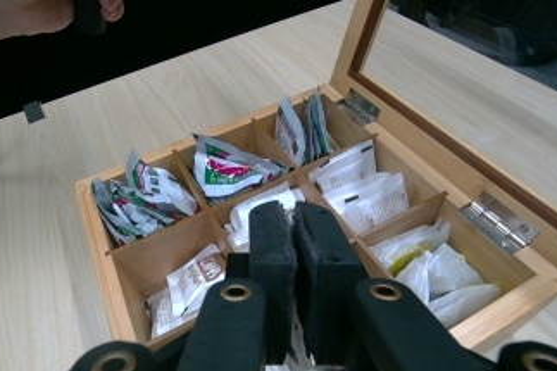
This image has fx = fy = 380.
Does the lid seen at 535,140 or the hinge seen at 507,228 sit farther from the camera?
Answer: The lid, by depth.
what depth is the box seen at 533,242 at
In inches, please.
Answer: It's 8.3 in away.
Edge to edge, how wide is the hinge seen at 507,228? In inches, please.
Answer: I'd say 0.7 in.
